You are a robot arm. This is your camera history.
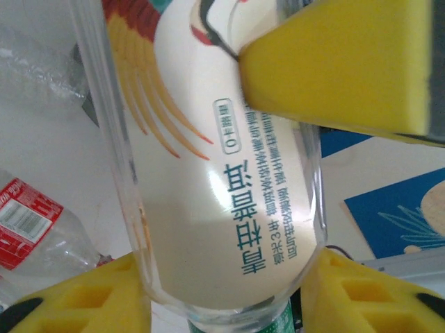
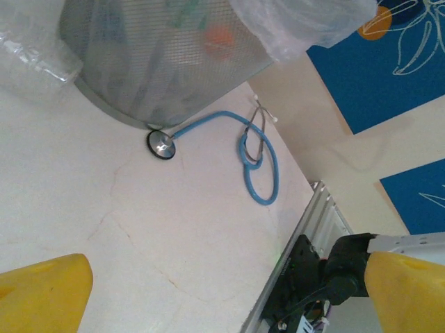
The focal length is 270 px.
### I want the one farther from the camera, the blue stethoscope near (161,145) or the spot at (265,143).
The spot at (265,143).

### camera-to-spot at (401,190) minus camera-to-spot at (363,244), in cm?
Around 23.6cm, I think.

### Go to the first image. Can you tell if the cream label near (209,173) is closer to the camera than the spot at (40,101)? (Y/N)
Y

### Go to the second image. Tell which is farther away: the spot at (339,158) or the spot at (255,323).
That's the spot at (339,158).

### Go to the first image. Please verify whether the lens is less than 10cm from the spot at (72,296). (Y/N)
Y

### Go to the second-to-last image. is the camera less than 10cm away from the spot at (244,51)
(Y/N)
Y

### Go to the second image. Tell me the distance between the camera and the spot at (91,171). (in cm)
30.1cm, roughly.

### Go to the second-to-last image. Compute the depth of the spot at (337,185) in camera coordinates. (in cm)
The camera is 68.7cm from the spot at (337,185).

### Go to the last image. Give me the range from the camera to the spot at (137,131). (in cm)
I'd estimate 36.5cm.

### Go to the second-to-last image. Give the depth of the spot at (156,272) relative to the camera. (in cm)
The spot at (156,272) sits about 7.2cm away.

